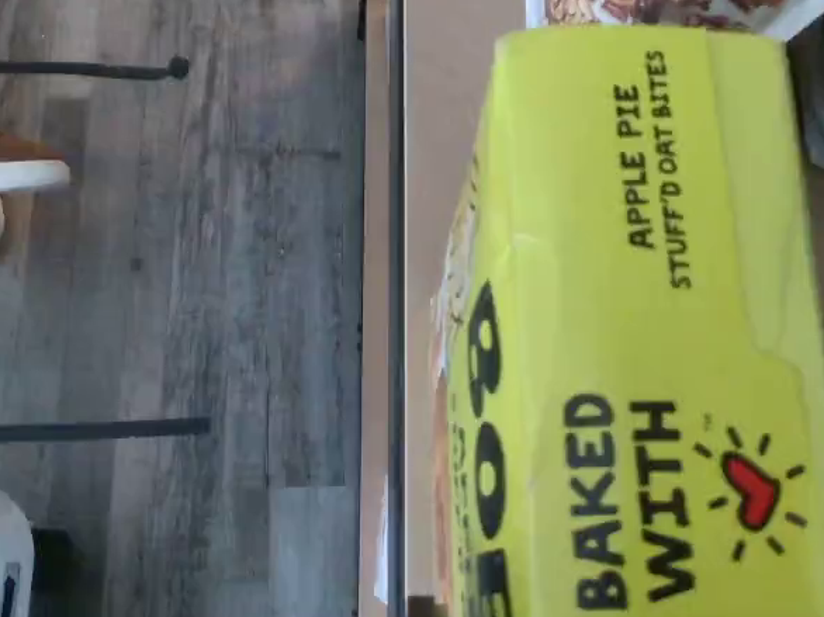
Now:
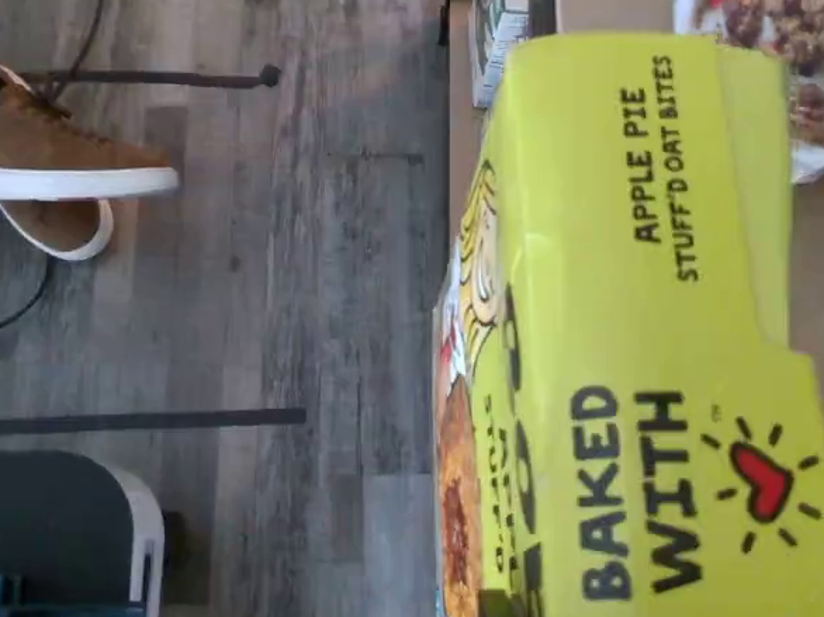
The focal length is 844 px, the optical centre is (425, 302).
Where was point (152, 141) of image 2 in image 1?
[51, 134]
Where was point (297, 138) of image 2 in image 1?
[206, 132]
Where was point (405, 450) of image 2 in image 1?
[316, 460]
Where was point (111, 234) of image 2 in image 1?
[2, 232]
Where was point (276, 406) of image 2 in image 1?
[177, 416]
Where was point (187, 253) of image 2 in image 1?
[85, 253]
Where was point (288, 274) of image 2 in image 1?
[194, 276]
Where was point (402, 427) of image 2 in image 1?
[313, 437]
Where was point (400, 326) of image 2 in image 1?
[312, 330]
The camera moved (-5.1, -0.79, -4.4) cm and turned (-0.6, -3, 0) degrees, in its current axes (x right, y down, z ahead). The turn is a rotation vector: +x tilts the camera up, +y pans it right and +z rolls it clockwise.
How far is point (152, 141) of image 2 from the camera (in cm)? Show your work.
In image 1: (51, 134)
Lens distortion: small
Corrected for the turn = (51, 134) rotated by (0.6, 3, 0) degrees = (102, 128)
Disparity in x = 102 - 152 = -50 px
Pixels from centre = 102 - 425 = -323 px
Depth = (focal length * move right - pixels from centre * move ahead) / disparity = (844 * (-5.1) - (-323) * (-4.4)) / (-50) = (-4304.4 - 1421.2) / (-50) = -5725.6 / (-50) = 114.5 cm
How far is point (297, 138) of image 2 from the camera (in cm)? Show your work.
In image 1: (206, 132)
Lens distortion: small
Corrected for the turn = (206, 132) rotated by (0.6, 3, 0) degrees = (252, 125)
Disparity in x = 252 - 297 = -45 px
Pixels from centre = 252 - 425 = -173 px
Depth = (focal length * move right - pixels from centre * move ahead) / disparity = (844 * (-5.1) - (-173) * (-4.4)) / (-45) = (-4304.4 - 761.2) / (-45) = -5065.6 / (-45) = 112.6 cm
